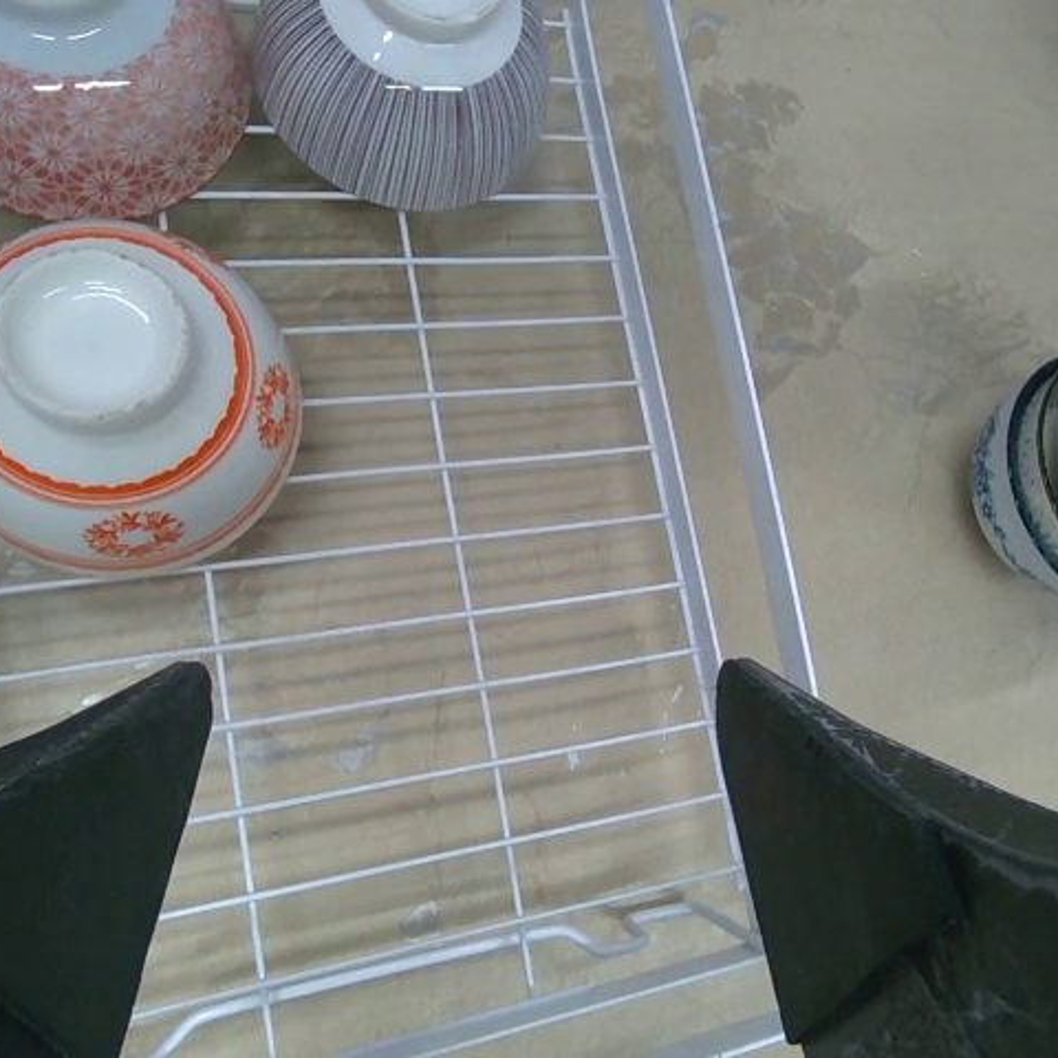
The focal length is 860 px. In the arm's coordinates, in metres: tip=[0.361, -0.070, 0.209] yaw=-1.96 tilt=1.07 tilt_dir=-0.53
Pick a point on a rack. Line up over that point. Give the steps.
Rack: pixel (461, 838)
Where the gripper would land: (355, 704)
Error right in the picture: about 0.044 m
Error up in the picture: about -0.051 m
Picture right, in the arm's axes = (cos(yaw), sin(yaw)) = (cos(-1.96), sin(-1.96)) = (-0.379, -0.925)
Picture up, in the arm's axes = (-sin(yaw), cos(yaw)) = (0.925, -0.379)
Move = error right * picture right + error up * picture up = 0.044 * (-0.379, -0.925) + (-0.051) * (0.925, -0.379) = (-0.064, -0.021) m
Target = tip + move = (0.361, -0.070) + (-0.064, -0.021) = (0.297, -0.091) m
Distance to move = sqrt((-0.064)^2 + (-0.021)^2) = 0.067 m
Lined up before moving (within 0.02 m)? 0.067 >= 0.02, so no
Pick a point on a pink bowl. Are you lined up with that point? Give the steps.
Pink bowl: pixel (60, 109)
Where the gripper would land: (355, 704)
Error right in the picture: about -0.102 m
Error up in the picture: about 0.168 m
Picture right, in the arm's axes = (cos(yaw), sin(yaw)) = (cos(-1.96), sin(-1.96)) = (-0.379, -0.925)
Picture up, in the arm's axes = (-sin(yaw), cos(yaw)) = (0.925, -0.379)
Move = error right * picture right + error up * picture up = -0.102 * (-0.379, -0.925) + 0.168 * (0.925, -0.379) = (0.194, 0.031) m
Target = tip + move = (0.361, -0.070) + (0.194, 0.031) = (0.555, -0.039) m
Distance to move = sqrt(0.194^2 + 0.031^2) = 0.196 m
Lined up (within 0.02 m)? 0.196 >= 0.02, so no
